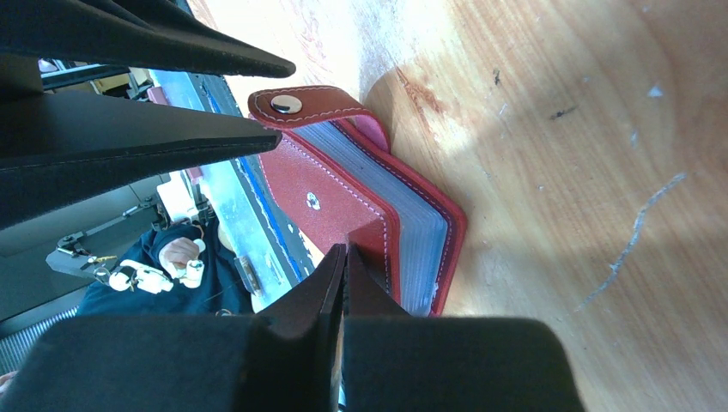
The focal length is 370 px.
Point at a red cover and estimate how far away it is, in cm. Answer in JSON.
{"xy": [354, 218], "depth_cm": 12.8}
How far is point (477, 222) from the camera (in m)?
0.117
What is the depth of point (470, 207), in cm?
11.7
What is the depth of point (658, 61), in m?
0.063
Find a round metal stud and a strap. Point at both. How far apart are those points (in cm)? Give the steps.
Round metal stud: at (287, 105), depth ≈ 11.7 cm
Strap: at (327, 103), depth ≈ 12.5 cm
Gap across the image ≈ 1.2 cm
Depth gap = 12.5 − 11.7 = 0.8 cm
Total distance = √(gap across the image² + depth gap²) = √(1.2² + 0.8²) = 1.4 cm
